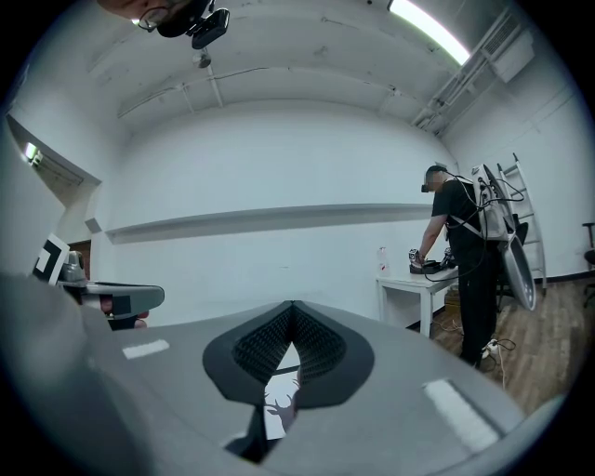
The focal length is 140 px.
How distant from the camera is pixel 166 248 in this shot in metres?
1.050

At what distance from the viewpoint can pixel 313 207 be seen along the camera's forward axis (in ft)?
3.918

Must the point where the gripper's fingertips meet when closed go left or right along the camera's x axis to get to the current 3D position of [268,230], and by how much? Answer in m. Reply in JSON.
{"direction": "left", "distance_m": 0.240}

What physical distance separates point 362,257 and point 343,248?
204 millimetres

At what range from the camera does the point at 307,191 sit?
46.33 inches

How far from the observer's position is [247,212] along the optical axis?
3.692 ft

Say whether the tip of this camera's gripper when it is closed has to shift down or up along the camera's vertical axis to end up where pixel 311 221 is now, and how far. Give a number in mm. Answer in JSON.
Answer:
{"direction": "up", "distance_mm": 169}

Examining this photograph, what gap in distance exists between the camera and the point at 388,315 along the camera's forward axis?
1.113m

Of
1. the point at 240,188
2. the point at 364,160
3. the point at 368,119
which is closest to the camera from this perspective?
the point at 240,188

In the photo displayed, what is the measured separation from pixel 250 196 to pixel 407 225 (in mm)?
1667

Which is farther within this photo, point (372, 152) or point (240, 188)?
point (372, 152)

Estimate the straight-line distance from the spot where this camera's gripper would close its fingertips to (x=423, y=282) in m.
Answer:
1.075

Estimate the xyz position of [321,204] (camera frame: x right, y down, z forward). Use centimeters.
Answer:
(20.5, -26.0, 116.3)

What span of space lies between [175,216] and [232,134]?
1.021 metres

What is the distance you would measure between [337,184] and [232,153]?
3.430ft

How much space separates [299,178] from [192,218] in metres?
1.018

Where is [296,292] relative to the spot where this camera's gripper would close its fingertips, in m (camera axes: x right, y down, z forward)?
(0.000, 0.422, 0.998)

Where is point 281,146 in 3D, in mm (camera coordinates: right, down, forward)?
(-156, -873, 1251)

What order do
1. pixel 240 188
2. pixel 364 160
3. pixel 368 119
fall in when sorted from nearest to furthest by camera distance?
pixel 240 188 < pixel 364 160 < pixel 368 119

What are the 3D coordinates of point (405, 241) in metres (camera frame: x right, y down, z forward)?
(1.182, 0.072, 1.303)

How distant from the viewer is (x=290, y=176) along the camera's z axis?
119.1cm

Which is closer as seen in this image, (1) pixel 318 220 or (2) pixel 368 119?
(1) pixel 318 220

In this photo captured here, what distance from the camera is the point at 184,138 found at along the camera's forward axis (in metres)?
1.195

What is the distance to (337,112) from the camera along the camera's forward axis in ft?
4.757

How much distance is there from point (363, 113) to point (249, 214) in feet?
6.778

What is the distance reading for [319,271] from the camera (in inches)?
45.59
